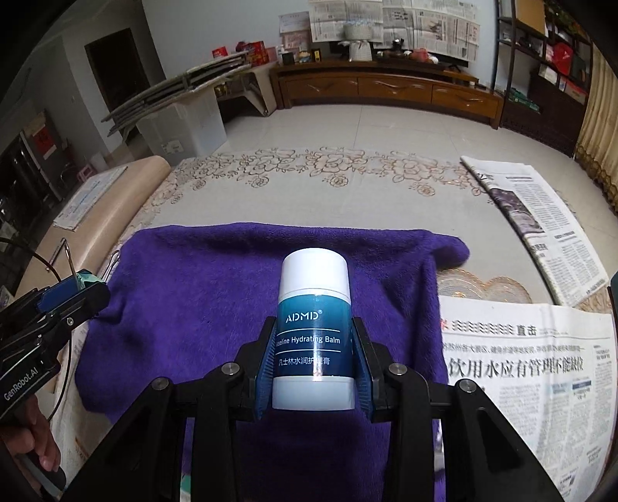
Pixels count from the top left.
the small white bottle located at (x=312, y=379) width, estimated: 31 mm
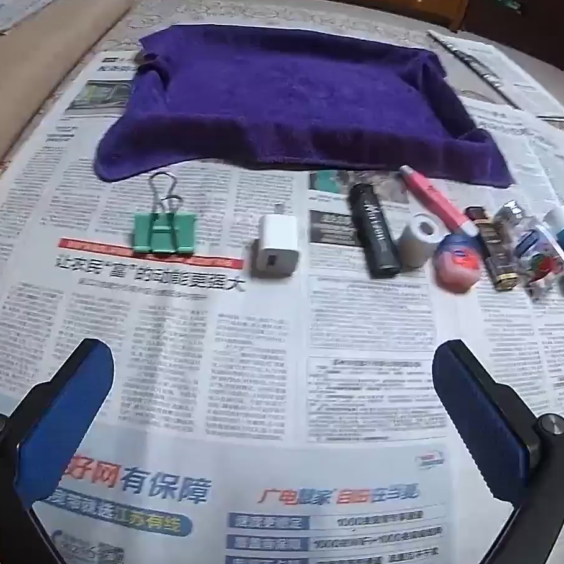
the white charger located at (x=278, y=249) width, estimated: 25 mm
